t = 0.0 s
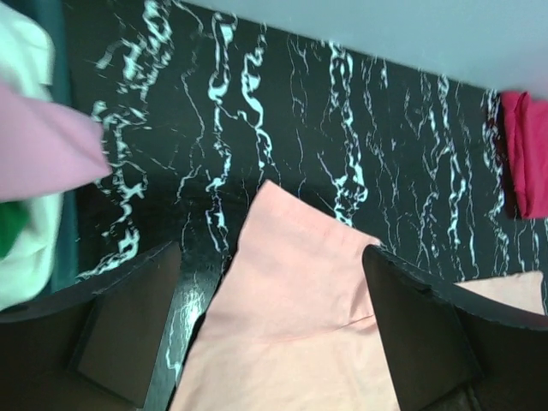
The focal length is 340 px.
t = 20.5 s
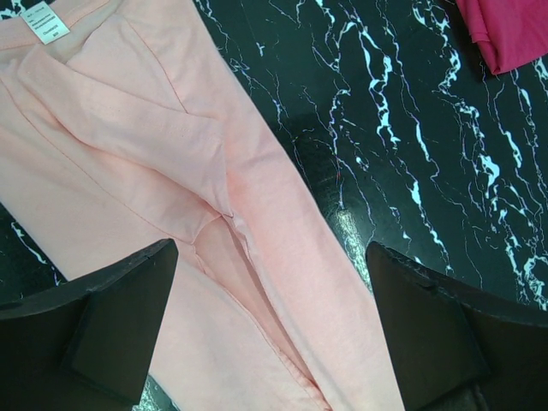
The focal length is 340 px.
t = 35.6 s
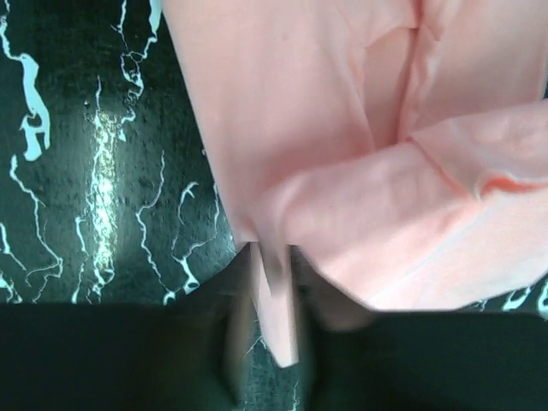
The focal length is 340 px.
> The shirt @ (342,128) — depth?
19.7 cm
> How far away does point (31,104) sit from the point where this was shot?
16.8 cm
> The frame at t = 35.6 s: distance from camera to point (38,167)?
17.8 cm
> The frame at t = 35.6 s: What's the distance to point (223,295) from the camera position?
8.5 cm
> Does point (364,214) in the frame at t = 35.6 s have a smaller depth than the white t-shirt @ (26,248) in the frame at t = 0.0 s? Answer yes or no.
yes
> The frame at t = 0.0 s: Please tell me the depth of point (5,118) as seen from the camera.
17.7 cm
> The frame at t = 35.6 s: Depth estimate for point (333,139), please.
19.8 cm
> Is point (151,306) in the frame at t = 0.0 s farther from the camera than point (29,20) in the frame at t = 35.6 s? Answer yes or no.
no
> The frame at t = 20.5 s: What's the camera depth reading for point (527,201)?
44.7 cm
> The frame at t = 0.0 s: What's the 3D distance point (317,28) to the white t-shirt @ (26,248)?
38.8 cm
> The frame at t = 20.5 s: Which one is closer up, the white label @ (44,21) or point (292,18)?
the white label @ (44,21)
